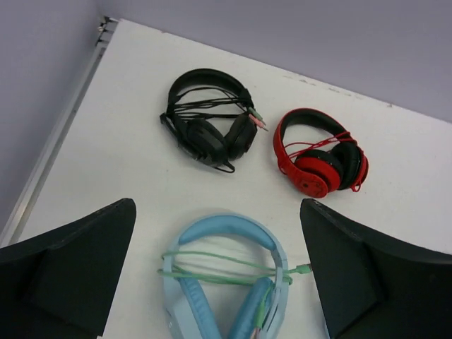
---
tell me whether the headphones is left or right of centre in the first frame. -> right
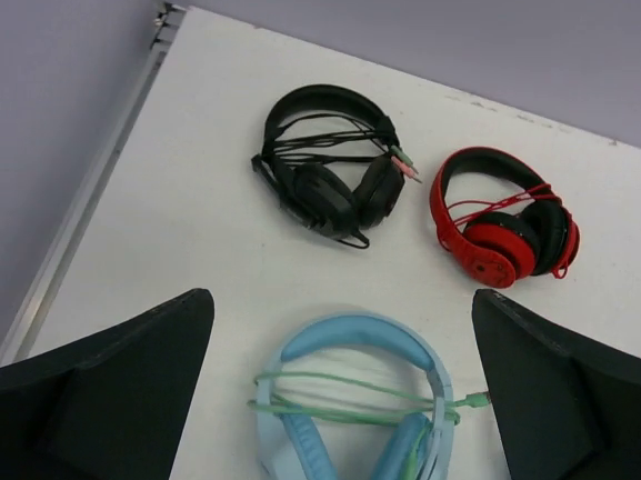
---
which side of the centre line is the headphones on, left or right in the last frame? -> right
